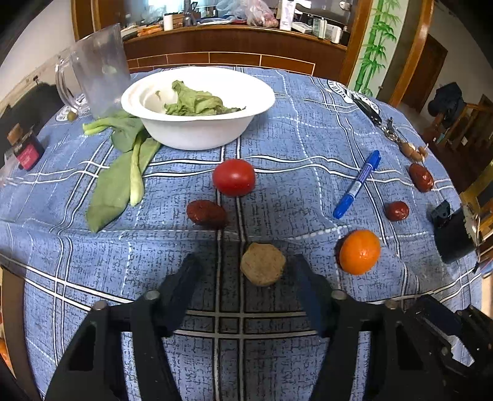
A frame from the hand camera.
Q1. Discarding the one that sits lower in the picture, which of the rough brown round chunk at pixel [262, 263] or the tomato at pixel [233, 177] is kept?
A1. the tomato

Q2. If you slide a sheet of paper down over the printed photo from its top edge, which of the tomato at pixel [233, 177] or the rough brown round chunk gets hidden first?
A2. the tomato

